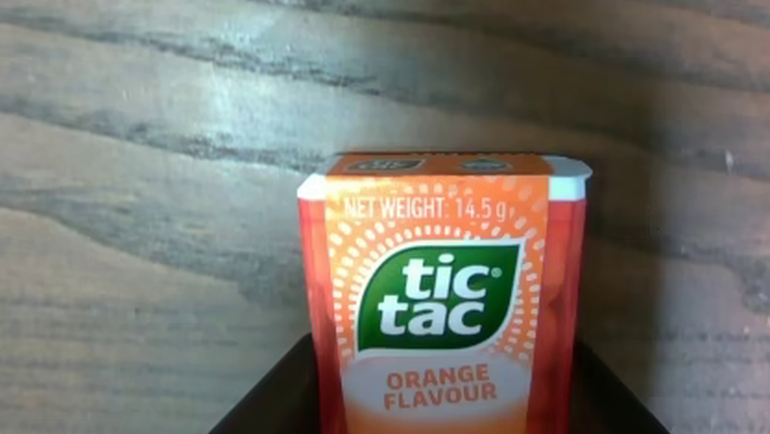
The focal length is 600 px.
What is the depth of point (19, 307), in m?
0.10
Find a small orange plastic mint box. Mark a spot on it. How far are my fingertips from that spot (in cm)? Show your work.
Where the fingertips would meet: pixel (433, 376), depth ≈ 9.6 cm
Small orange plastic mint box: pixel (442, 233), depth ≈ 7.6 cm
Ahead = object depth − fingertip depth = 7.6 − 9.6 = -2.0 cm
Right of the fingertips ≈ 0.1 cm
Down from the fingertips ≈ -2.6 cm
Distance = √(ahead² + right² + down²) = √((-2.0)² + 0.1² + (-2.6)²) = 3.3 cm
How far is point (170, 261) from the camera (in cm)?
9.7
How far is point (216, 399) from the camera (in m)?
0.10
